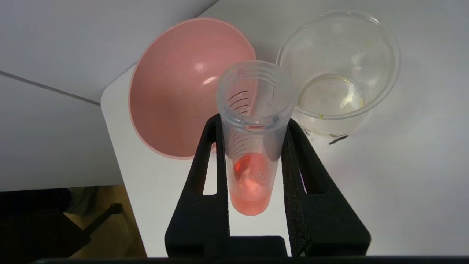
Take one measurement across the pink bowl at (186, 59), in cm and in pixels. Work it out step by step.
True span ≈ 14.9 cm
Edge pixels: (144, 142), (221, 21)
Apparent span = √((221 - 144)² + (142 - 21)²) = 143 px
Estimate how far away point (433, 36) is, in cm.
23.8
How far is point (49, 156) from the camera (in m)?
0.502
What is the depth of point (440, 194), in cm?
21.5
